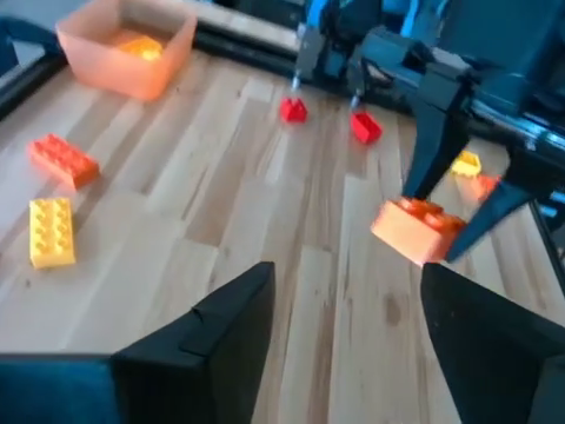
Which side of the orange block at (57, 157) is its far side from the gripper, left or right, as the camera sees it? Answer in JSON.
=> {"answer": "left"}
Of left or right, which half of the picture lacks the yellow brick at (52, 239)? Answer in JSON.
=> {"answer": "right"}
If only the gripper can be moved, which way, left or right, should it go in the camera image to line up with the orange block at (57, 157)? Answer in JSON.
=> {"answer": "left"}
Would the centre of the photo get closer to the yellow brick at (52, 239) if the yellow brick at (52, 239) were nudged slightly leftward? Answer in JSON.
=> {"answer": "no"}
